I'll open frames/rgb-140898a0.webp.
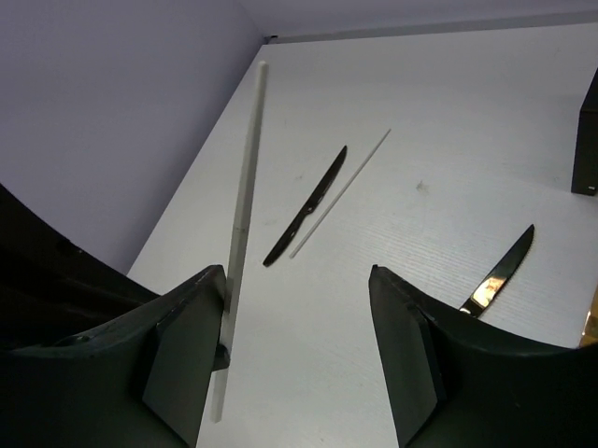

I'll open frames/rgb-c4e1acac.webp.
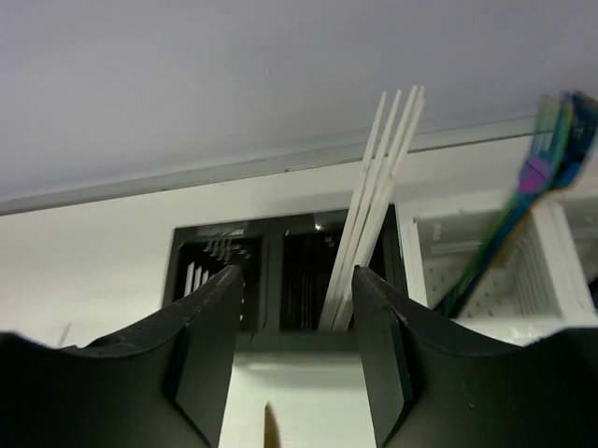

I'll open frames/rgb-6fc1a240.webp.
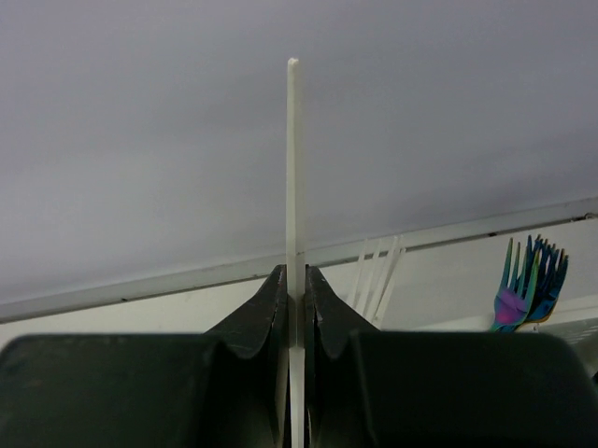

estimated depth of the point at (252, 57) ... 25.5 centimeters
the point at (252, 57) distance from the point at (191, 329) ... 31.9 centimeters
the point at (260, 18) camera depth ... 23.4 centimeters
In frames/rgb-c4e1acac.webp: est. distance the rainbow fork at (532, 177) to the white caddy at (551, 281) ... 6.5 centimeters
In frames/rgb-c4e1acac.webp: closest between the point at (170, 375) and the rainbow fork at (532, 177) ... the point at (170, 375)
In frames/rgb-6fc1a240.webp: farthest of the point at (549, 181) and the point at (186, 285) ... the point at (186, 285)
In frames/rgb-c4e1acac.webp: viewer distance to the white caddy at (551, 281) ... 22.1 centimeters
